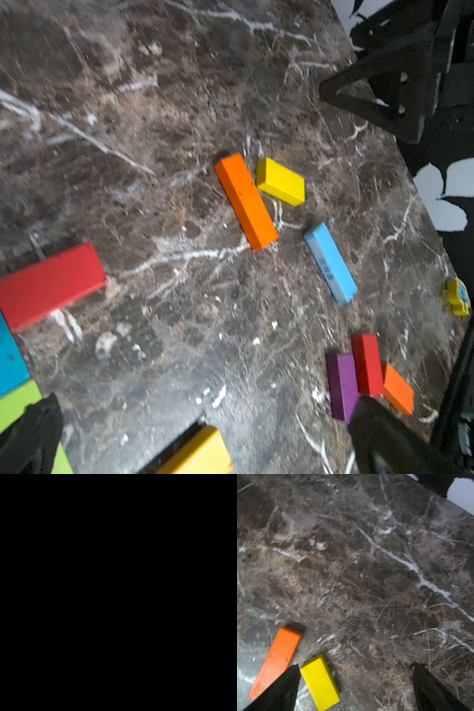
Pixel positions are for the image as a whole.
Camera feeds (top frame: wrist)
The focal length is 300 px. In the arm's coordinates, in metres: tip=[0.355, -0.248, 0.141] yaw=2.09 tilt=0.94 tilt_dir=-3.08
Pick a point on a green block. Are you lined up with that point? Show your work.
Green block: at (6, 410)
Going straight down, the gripper lands at: (102, 381)
Offset right in the image ≈ -0.052 m
Offset up in the image ≈ -0.011 m
Image right, in the arm's axes = (cos(yaw), sin(yaw)) = (cos(2.09), sin(2.09)) = (-0.496, 0.868)
Image up, in the arm's axes = (-sin(yaw), cos(yaw)) = (-0.868, -0.496)
Move = offset right × image right + offset up × image up = -0.052 × (-0.496, 0.868) + (-0.011) × (-0.868, -0.496) = (0.035, -0.040) m
Goal = tip + move = (0.355, -0.248) + (0.035, -0.040) = (0.390, -0.288) m
Distance to move = √(0.035² + (-0.040)²) = 0.053 m
Lined up (within 0.02 m)? 0.053 ≥ 0.02, so no
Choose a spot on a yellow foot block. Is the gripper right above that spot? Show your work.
Yellow foot block: at (188, 472)
Going straight down, the gripper lands at: (102, 381)
Offset right in the image ≈ 0.059 m
Offset up in the image ≈ -0.053 m
Image right, in the arm's axes = (cos(yaw), sin(yaw)) = (cos(2.09), sin(2.09)) = (-0.496, 0.868)
Image up, in the arm's axes = (-sin(yaw), cos(yaw)) = (-0.868, -0.496)
Move = offset right × image right + offset up × image up = 0.059 × (-0.496, 0.868) + (-0.053) × (-0.868, -0.496) = (0.017, 0.077) m
Goal = tip + move = (0.355, -0.248) + (0.017, 0.077) = (0.372, -0.171) m
Distance to move = √(0.017² + 0.077²) = 0.079 m
Lined up (within 0.02 m)? 0.079 ≥ 0.02, so no
